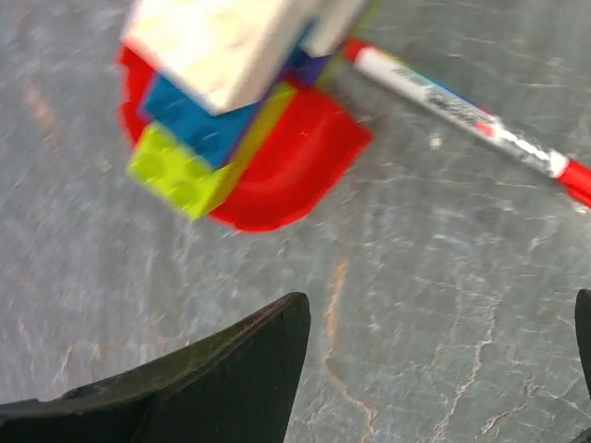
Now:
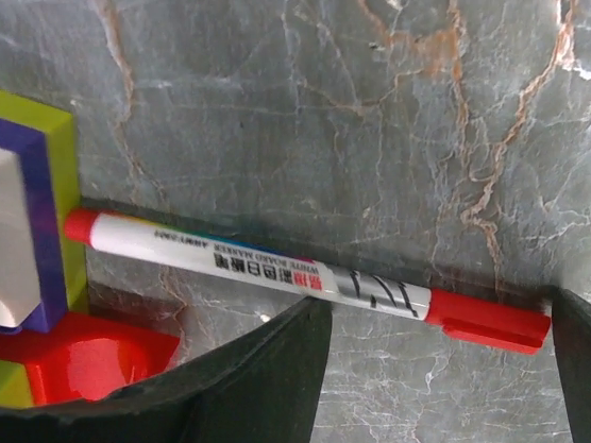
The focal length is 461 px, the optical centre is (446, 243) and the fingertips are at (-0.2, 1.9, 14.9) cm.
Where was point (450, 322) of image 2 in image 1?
[573, 187]
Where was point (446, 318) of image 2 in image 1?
[571, 184]
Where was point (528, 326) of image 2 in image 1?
out of view
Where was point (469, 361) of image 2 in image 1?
[572, 234]
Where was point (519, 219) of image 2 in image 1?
out of view
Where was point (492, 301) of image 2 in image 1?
out of view
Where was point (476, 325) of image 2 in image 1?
out of view
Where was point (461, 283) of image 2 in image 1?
out of view
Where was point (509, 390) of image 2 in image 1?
out of view
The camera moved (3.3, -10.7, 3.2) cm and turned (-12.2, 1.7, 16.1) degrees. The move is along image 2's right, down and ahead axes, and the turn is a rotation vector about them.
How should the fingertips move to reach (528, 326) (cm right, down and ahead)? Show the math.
In image 1: out of view, so can't triangulate
Depth by eye ≈ 15.1 cm
Right of the camera = (x - centre x) · depth / focal length = (528 - 446) · 15.1 / 461 = 2.7 cm
Down from the camera = (y - centre y) · depth / focal length = (326 - 243) · 15.1 / 461 = 2.7 cm
From the fingertips = (right, down, depth) - fingertips = (2.7, 2.7, 15.1) - (-0.2, 1.9, 14.9) = (2.9, 0.8, 0.2) cm
Is that point where the fingertips would close? maybe
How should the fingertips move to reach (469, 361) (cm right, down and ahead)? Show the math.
In image 1: (572, 234)
Lens distortion: small
With the camera's turn undone = (572, 234) rotated by (12.2, -1.7, -16.1) degrees = (540, 101)
Disparity in y = 101 - 361 = -260 px
Pixels from centre = 101 - 243 = -142 px
Depth = (focal length · move down - pixels from centre · move ahead) / disparity = (461 · (-10.7) - (-142) · 3.2) / (-260) = (-4932.7 - (-454.4)) / (-260) = -4478.3 / (-260) = 17.2 cm
Right of the camera = (x - centre x) · depth / focal length = (469 - 446) · 17.2 / 461 = 0.9 cm
Down from the camera = (y - centre y) · depth / focal length = (361 - 243) · 17.2 / 461 = 4.4 cm
From the fingertips = (right, down, depth) - fingertips = (0.9, 4.4, 17.2) - (-0.2, 1.9, 14.9) = (1.1, 2.5, 2.3) cm
Is that point where the fingertips would close? no
